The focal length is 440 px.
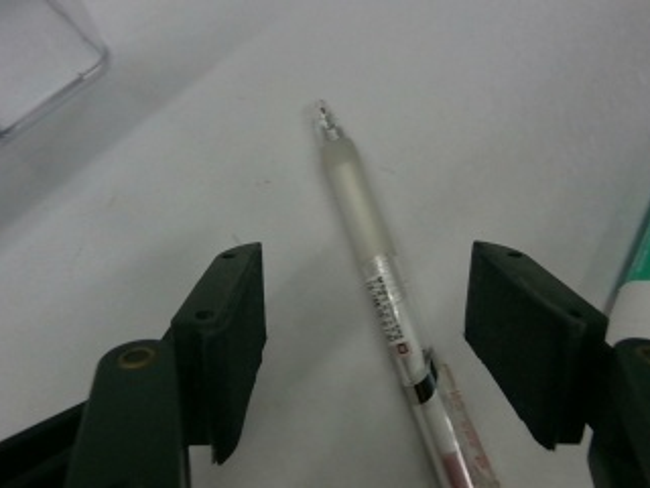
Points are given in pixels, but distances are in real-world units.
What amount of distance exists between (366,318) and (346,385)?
2.1 cm

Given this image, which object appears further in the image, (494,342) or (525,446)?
(525,446)

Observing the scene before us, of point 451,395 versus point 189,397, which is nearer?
point 189,397

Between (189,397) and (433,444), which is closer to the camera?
(189,397)

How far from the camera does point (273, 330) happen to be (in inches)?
5.19

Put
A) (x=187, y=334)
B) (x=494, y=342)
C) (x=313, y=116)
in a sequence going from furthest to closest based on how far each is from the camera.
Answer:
(x=313, y=116) → (x=494, y=342) → (x=187, y=334)

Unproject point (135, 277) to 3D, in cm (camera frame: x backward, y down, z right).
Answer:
(-13.1, 1.0, -5.6)

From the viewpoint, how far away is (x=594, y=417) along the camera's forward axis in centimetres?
6.9

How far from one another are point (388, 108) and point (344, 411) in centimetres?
10.2

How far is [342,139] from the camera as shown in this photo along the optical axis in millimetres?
146

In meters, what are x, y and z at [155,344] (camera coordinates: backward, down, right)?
(-0.067, 0.015, -0.026)

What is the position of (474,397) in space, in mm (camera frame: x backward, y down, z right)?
(-134, 47, 46)

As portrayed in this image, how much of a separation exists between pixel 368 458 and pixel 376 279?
52mm

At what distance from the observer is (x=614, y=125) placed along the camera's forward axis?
165 millimetres

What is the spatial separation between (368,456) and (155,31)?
0.506 feet

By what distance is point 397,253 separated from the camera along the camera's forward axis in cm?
14.2

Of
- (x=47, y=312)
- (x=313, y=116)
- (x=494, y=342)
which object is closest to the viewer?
(x=494, y=342)

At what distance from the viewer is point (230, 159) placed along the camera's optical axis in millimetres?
144

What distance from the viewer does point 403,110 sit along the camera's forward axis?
0.512 ft

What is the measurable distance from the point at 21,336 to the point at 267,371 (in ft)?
0.23

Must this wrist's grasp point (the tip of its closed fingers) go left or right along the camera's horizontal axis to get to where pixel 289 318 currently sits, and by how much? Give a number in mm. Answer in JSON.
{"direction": "left", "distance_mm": 22}

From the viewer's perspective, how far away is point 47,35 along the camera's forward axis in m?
0.14

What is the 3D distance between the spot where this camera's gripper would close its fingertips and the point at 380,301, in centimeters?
2.3

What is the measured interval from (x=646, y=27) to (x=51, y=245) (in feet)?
0.78

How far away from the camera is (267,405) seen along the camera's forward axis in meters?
0.13

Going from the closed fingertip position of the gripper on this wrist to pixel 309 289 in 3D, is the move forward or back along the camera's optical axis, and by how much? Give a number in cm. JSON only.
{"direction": "forward", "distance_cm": 2.3}

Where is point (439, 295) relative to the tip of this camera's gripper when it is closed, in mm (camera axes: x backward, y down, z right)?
(-27, 9, 26)
